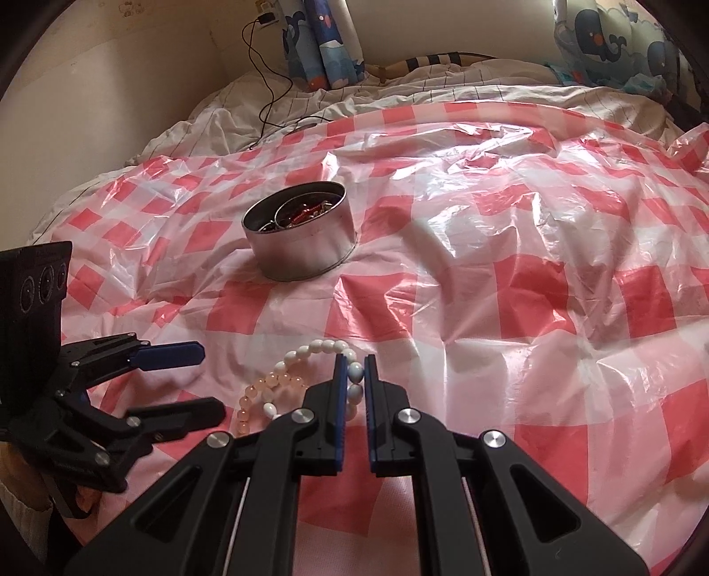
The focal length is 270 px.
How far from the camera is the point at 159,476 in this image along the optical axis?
117 mm

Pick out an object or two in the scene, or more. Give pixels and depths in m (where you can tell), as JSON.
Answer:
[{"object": "white bead bracelet", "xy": [310, 351]}, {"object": "pink checked plastic sheet", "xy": [509, 288], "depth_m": 0.145}, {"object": "peach bead bracelet", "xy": [266, 391]}]

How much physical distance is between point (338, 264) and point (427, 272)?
0.075m

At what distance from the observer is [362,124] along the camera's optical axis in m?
0.426

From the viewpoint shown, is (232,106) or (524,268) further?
(232,106)

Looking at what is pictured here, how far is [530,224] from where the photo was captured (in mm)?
163

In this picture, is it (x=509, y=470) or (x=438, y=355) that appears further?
(x=438, y=355)

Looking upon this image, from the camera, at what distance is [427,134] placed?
0.330m

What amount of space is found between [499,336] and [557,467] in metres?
0.080

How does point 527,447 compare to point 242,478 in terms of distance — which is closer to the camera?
point 242,478

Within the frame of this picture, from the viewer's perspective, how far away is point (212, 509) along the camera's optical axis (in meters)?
0.043

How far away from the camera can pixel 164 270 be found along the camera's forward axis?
28.6cm

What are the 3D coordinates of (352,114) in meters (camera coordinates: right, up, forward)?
(-0.009, 0.453, 0.566)

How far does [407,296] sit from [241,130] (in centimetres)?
74.3

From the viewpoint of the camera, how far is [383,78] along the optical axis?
2.151ft

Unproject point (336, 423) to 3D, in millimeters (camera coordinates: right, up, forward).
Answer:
(-6, -39, 77)

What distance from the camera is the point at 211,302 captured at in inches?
8.71

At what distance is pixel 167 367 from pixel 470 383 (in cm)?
19.9
